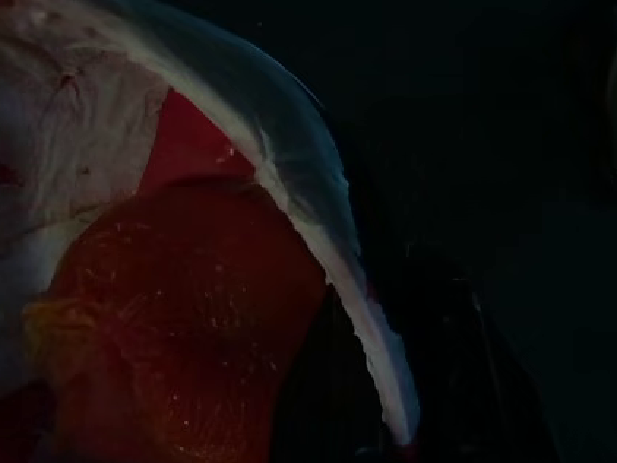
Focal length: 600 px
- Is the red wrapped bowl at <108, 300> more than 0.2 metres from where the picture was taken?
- nope
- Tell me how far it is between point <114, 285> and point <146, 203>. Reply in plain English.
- Estimated: 0.016 metres.
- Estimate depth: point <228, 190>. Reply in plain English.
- About 0.110 metres from the camera.
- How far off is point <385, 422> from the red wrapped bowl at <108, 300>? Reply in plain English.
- About 0.063 metres, straight-line.
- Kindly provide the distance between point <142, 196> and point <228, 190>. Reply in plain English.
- About 0.020 metres, straight-line.
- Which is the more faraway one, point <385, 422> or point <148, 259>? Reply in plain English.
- Point <148, 259> sits farther back.
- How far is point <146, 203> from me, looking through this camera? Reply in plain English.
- Around 0.115 metres.
